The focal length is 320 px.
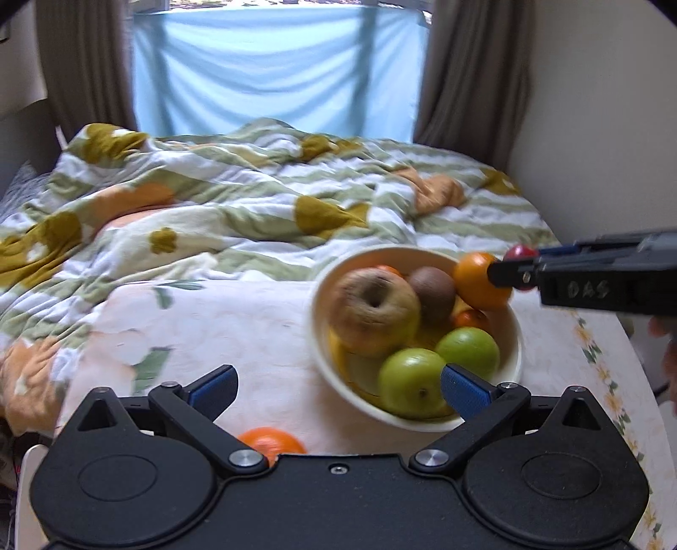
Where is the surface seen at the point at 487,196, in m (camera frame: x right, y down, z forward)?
(0.459, -0.309, 0.871)

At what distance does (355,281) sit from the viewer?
237 millimetres

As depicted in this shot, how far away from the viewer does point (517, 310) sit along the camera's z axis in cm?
32.0

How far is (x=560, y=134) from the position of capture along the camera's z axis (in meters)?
0.808

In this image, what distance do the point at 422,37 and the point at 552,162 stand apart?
754mm

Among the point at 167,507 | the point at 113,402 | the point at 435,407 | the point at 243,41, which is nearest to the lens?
the point at 167,507

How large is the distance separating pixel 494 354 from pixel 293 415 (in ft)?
0.527

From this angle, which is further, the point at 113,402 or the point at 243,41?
the point at 243,41

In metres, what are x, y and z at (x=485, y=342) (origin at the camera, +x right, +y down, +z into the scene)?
(0.110, 0.036, 0.219)

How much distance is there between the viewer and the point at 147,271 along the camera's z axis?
0.556 metres

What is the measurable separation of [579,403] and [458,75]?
4.395 feet

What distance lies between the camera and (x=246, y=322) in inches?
11.14

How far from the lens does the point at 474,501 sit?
0.150 ft

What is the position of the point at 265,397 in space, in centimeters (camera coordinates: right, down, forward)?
(-5.8, 8.0, 23.4)

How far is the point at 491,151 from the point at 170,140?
53.89 inches

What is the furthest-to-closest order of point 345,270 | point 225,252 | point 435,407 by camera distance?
point 225,252, point 345,270, point 435,407

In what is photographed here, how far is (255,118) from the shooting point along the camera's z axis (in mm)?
1211

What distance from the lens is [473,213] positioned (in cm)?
80.6

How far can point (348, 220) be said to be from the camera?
661 mm

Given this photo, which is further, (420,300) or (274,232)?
(274,232)

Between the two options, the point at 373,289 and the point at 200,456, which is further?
the point at 373,289

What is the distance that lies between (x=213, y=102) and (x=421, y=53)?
942 mm

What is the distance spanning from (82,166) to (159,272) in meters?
0.565
